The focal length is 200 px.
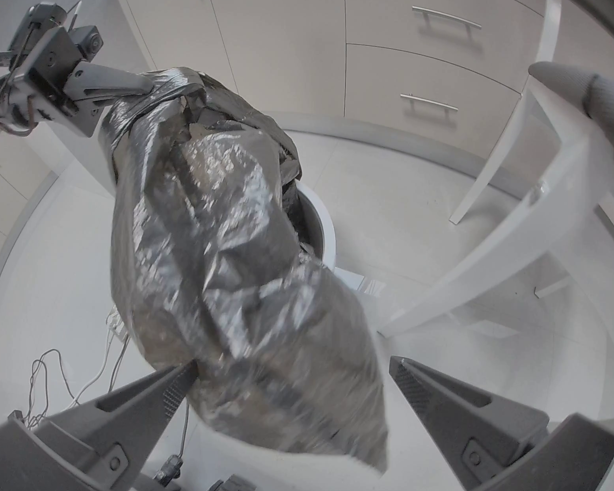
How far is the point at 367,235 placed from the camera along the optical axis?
1.625ft

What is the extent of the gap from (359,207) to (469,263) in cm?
41.8

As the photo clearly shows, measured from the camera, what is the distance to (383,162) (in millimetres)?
630

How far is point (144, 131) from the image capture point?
9.2 cm

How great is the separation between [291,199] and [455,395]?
0.232 meters

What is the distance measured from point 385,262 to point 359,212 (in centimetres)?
15.1

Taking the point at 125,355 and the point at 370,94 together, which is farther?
the point at 370,94

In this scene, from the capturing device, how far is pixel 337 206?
1.785 ft

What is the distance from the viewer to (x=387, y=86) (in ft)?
1.436

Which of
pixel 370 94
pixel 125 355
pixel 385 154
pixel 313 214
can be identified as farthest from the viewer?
pixel 385 154

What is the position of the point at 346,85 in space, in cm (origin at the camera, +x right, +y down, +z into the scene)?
(11.5, -44.2, 48.3)

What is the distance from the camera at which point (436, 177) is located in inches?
23.16

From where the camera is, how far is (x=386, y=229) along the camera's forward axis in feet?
1.642

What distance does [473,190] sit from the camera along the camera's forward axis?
0.400m

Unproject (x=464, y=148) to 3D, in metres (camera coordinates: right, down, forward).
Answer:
(0.446, -0.277, 0.470)

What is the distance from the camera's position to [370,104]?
0.501m

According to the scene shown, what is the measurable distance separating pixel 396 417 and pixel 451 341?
0.188 metres

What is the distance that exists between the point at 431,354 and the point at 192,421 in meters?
0.500

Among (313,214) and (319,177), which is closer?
(313,214)

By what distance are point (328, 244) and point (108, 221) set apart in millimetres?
871

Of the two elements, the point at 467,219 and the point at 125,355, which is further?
the point at 467,219

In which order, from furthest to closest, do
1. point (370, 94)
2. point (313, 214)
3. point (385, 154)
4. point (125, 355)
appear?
point (385, 154) > point (370, 94) > point (125, 355) > point (313, 214)

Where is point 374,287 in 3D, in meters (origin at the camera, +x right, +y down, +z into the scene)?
(0.148, 0.089, 0.428)
